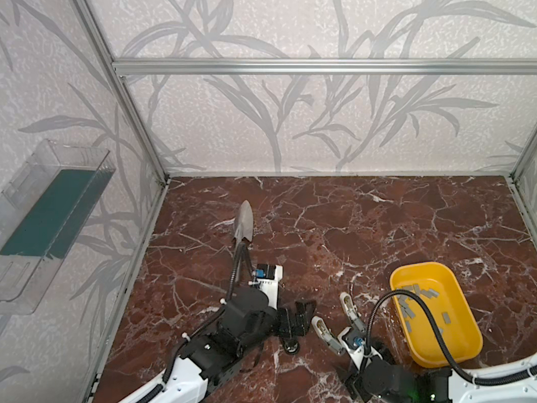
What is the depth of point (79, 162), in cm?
88.4
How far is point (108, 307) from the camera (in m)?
0.981
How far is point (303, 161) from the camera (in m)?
1.247
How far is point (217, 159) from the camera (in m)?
1.235
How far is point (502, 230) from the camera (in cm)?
110.5
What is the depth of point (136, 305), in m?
0.950
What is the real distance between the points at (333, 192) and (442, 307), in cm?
47.7
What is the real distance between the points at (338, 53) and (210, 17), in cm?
32.1
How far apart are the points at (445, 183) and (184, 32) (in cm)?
87.8
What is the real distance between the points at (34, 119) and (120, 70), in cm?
28.8
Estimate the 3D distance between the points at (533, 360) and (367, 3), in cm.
79.4
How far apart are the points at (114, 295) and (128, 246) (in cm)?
15.0
